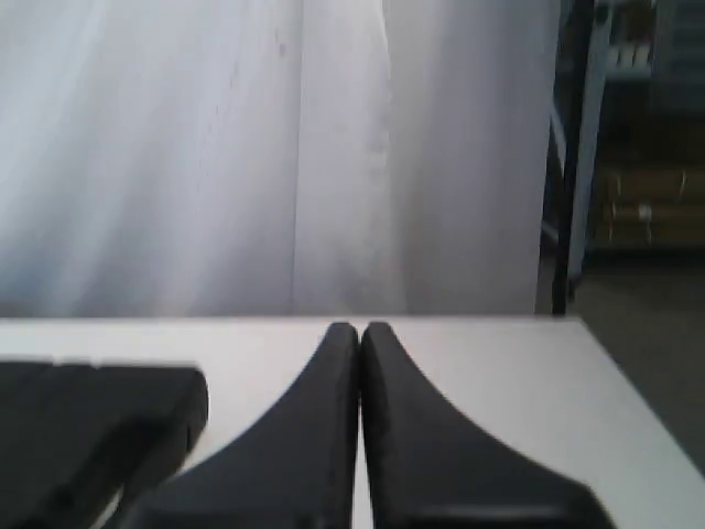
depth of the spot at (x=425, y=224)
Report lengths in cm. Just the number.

89

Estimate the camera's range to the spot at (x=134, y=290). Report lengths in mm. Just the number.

895

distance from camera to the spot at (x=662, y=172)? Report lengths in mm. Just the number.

2649

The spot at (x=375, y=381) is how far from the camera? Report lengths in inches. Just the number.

4

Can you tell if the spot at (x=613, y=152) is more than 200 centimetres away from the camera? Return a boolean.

true

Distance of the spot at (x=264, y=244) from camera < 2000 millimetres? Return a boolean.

true

